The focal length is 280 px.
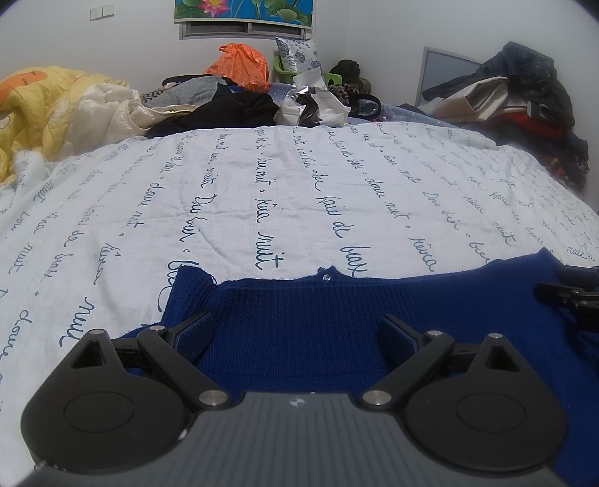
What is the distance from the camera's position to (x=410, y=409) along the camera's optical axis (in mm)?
53

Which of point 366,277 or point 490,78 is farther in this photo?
point 490,78

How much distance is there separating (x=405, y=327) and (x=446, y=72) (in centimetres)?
231.7

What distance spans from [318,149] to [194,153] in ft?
0.614

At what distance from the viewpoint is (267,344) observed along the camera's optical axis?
136 millimetres

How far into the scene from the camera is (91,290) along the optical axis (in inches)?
6.31

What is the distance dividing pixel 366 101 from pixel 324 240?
790 mm

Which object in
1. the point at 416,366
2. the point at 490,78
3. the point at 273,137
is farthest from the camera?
the point at 490,78

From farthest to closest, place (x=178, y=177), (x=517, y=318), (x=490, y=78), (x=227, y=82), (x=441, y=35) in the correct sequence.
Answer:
(x=441, y=35) → (x=490, y=78) → (x=227, y=82) → (x=178, y=177) → (x=517, y=318)

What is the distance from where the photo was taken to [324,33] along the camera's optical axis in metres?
2.017

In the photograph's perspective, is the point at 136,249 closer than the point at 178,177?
Yes

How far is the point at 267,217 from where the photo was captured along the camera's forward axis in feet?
0.805

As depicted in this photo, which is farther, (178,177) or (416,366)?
(178,177)

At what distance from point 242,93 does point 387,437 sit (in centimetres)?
71.6

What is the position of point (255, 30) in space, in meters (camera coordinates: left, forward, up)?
(0.330, 1.673, 1.753)

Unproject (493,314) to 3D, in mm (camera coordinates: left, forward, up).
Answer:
(-132, 148, -42)

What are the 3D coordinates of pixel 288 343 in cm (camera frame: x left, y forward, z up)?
(0.4, 13.8, -4.7)

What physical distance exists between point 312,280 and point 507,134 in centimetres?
166.1

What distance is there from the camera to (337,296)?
0.513ft

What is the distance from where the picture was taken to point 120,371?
60 millimetres

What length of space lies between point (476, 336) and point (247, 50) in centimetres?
150.3

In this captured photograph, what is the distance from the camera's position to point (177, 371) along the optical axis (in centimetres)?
7.0

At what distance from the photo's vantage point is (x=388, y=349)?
126 millimetres
